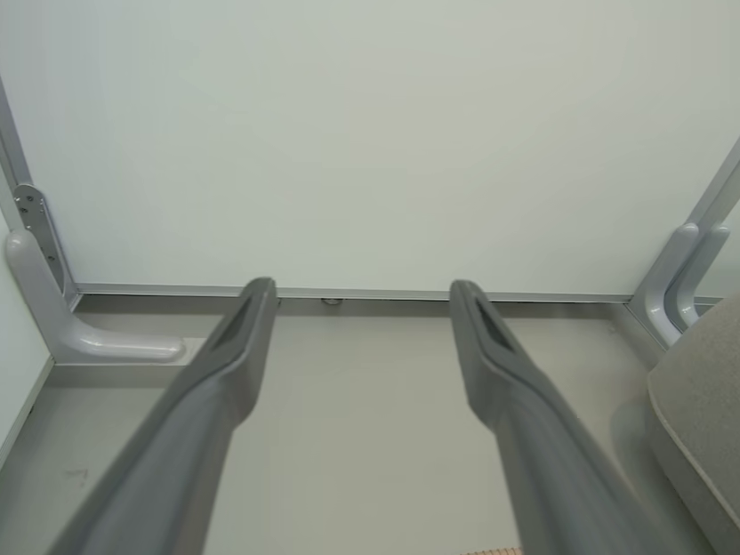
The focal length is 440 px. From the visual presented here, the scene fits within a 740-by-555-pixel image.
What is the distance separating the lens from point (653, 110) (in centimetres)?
57.8

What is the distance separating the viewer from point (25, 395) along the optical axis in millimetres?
452

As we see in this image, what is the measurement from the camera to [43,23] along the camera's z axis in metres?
0.403

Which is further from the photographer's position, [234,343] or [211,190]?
[211,190]

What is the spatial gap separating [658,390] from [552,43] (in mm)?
448

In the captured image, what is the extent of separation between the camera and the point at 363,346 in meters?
0.716

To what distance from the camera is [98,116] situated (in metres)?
0.469

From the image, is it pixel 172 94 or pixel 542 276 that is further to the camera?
pixel 542 276

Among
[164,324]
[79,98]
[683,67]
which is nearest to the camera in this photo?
[79,98]

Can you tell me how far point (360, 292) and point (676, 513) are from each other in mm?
521

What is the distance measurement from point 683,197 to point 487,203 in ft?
1.057

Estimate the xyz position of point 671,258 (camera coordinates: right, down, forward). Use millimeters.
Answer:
(512, -33, 743)

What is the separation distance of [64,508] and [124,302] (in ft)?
1.082

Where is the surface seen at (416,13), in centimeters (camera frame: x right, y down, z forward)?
(5.2, -28.5, 45.7)

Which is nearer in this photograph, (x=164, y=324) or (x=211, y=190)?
(x=211, y=190)

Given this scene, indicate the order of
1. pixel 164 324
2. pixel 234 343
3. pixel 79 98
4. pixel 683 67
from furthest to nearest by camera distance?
pixel 164 324
pixel 683 67
pixel 79 98
pixel 234 343

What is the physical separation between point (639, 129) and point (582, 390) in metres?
0.406

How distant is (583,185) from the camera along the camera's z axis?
636mm

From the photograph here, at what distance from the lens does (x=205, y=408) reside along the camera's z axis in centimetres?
7.0

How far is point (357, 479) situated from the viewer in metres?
0.544

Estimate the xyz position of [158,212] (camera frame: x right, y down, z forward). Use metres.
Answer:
(-0.278, -0.088, 0.558)

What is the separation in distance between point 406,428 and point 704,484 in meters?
0.345

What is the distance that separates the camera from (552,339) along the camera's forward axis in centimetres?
80.2
